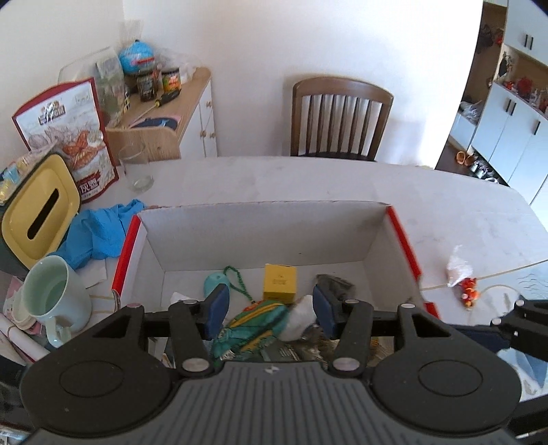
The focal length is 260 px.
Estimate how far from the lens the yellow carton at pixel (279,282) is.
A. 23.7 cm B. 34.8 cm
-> A.
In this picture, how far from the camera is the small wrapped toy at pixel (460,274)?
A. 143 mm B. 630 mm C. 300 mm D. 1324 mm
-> C.
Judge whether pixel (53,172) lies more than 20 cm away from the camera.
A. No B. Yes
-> B.
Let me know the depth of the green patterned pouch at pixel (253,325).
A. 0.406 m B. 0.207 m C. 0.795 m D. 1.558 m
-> B.
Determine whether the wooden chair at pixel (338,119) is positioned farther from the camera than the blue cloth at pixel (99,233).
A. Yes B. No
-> A.
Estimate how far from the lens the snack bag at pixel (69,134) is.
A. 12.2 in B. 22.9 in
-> A.
